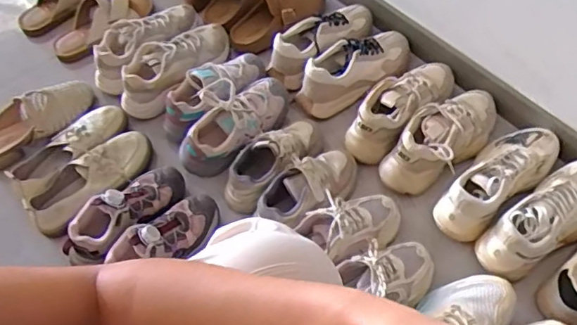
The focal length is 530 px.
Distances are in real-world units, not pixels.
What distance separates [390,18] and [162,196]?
565 mm

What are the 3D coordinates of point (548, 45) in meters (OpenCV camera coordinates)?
(0.456, -0.206, 0.922)

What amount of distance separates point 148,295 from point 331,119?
72.6cm

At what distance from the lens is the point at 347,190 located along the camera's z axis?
3.059ft

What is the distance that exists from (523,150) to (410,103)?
20.6cm

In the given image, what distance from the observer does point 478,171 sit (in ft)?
2.749

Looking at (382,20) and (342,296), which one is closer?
(342,296)

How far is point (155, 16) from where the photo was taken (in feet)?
3.685

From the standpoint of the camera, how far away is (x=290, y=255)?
42.0 centimetres

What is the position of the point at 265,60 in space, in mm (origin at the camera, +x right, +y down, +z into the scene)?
(-47, -212, 1087)

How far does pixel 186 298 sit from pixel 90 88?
85.8 centimetres

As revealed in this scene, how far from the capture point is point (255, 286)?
1.120 ft

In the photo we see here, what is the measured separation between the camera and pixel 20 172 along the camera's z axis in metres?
0.931

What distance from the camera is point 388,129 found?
90.9 centimetres

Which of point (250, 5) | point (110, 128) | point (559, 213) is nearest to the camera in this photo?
point (559, 213)

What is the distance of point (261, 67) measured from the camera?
106.4cm

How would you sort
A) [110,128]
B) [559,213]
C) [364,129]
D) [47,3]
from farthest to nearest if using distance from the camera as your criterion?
[47,3]
[110,128]
[364,129]
[559,213]

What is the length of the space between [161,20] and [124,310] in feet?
2.870

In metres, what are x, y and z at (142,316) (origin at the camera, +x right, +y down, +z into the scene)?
(-0.098, 0.104, 0.354)

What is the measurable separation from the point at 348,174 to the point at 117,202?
1.290 feet

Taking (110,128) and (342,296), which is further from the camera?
(110,128)

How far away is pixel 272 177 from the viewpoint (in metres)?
0.881

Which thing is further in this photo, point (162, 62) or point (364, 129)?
point (162, 62)
